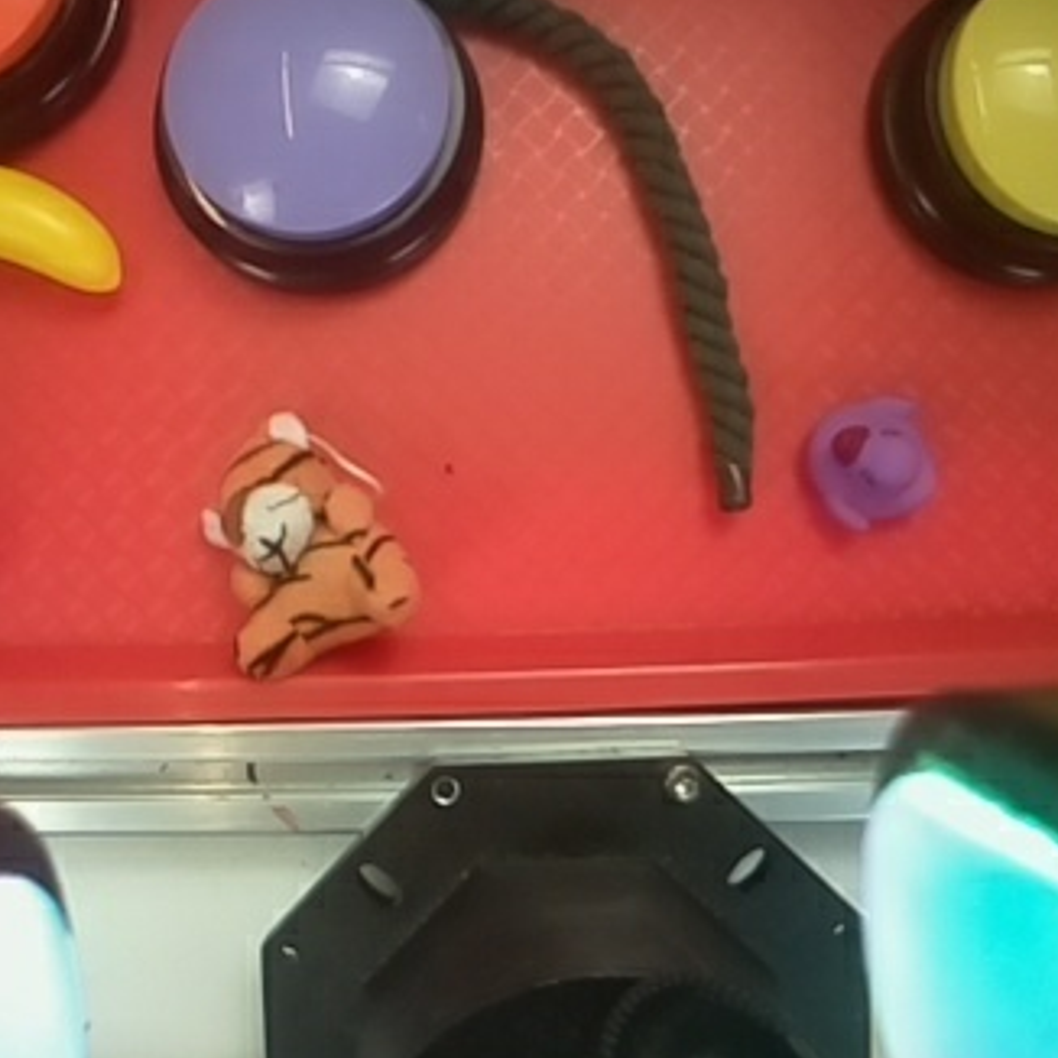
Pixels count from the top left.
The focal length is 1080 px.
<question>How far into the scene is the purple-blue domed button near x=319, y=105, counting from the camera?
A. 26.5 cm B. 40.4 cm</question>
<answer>A.</answer>
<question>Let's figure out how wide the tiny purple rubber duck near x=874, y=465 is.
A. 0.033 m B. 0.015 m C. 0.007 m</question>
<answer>A.</answer>
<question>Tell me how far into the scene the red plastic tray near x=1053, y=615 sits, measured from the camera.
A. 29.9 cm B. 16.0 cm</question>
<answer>A.</answer>
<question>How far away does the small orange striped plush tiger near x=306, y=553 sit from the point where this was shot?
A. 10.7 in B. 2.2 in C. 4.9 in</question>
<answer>A.</answer>
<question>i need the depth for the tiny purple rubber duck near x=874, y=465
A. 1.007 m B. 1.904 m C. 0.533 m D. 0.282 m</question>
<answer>D.</answer>
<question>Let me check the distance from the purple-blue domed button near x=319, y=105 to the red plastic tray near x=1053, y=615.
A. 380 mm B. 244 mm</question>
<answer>B.</answer>
